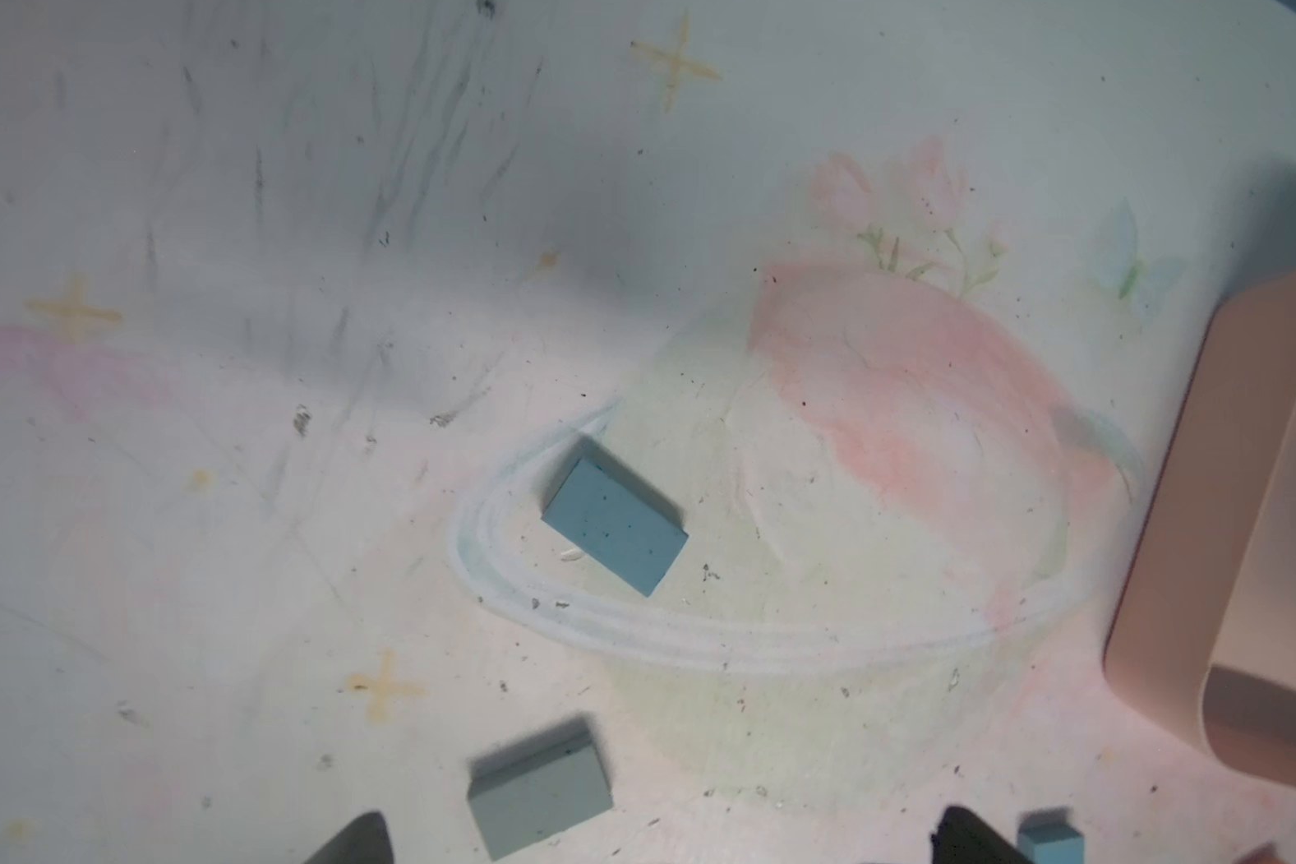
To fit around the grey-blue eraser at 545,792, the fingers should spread 2.7 centimetres.
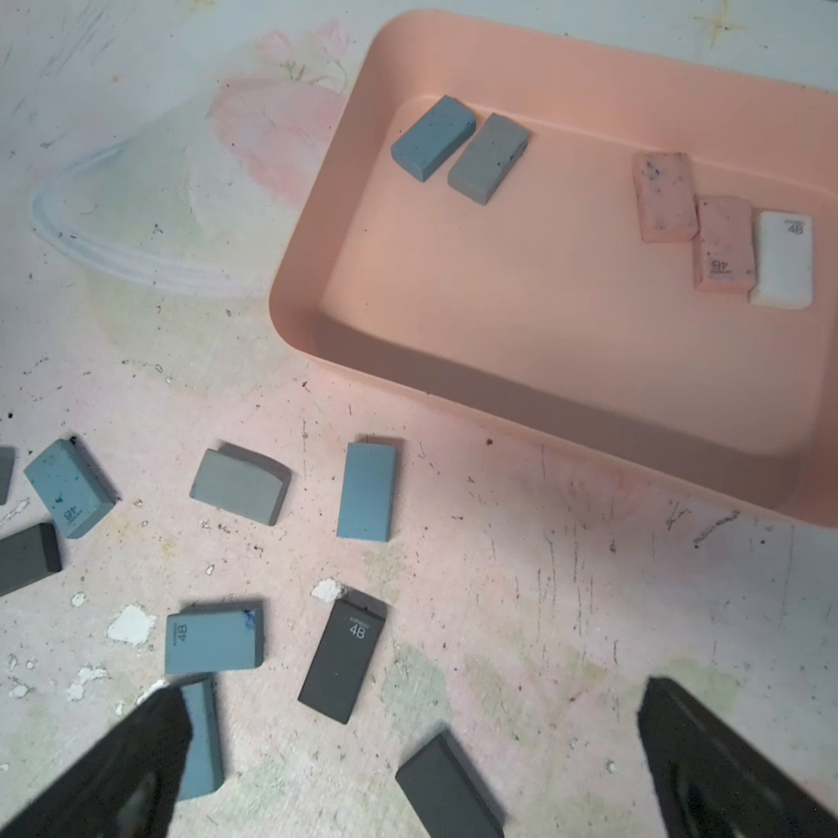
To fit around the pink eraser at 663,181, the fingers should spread 2.9 centimetres.
